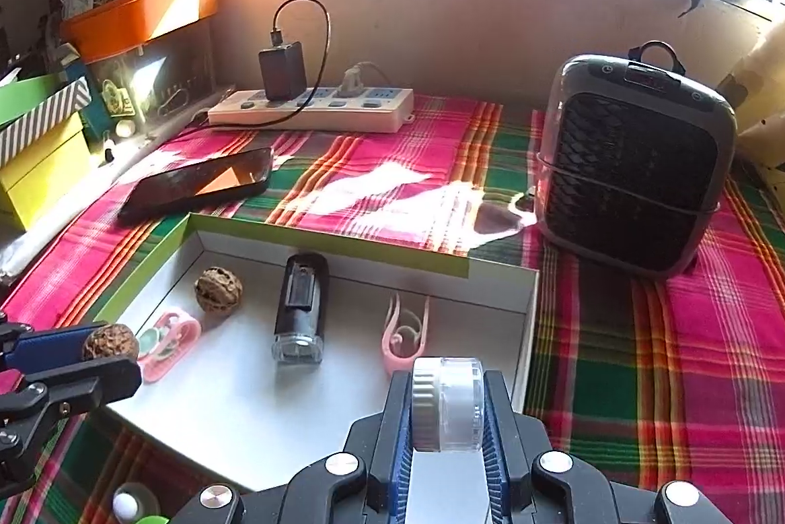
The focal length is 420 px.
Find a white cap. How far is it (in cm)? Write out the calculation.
Location: (446, 385)
Edge pixels: (447, 357), (447, 450)
Size in pixels = 450 - 357 = 93 px
Real size ≈ 2.5 cm
Distance from the camera = focal length × real size / size in pixels = 420 × 2.5 / 93 = 11.3 cm
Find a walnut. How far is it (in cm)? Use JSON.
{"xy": [218, 291], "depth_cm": 21.7}
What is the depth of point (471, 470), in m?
0.17
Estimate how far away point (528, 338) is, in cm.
19.0
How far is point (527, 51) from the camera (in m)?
0.45
